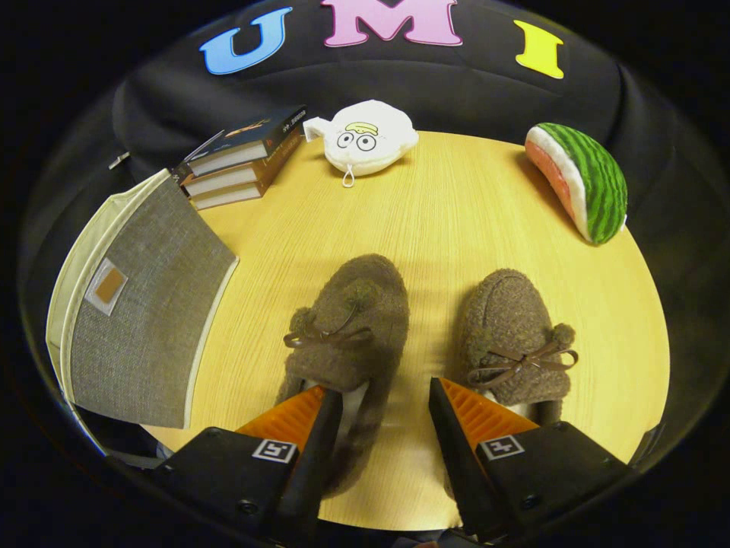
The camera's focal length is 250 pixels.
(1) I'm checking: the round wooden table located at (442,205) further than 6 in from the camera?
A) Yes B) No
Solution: A
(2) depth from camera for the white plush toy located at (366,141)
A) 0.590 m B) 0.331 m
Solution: B
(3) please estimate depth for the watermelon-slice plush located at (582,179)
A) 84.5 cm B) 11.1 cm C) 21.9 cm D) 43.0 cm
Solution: C
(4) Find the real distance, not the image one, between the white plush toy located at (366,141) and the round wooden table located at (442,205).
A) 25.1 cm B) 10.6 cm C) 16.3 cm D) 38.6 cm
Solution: C
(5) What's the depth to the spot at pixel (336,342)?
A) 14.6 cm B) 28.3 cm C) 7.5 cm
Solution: A
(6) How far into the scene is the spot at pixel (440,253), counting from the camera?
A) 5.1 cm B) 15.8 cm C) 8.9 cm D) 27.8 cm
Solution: D
